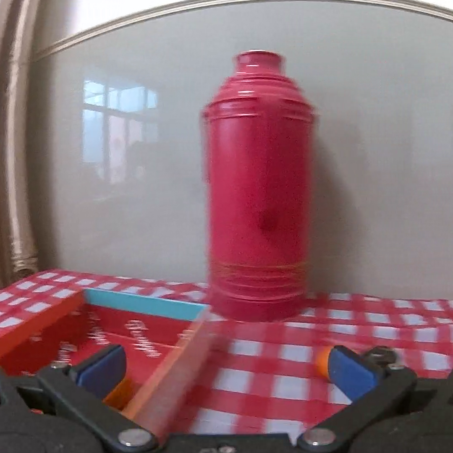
### Would the tall red thermos go between two walls 0.3 meters apart? True or false? Answer "unknown" if you can't see it.
True

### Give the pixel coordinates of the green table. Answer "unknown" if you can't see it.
unknown

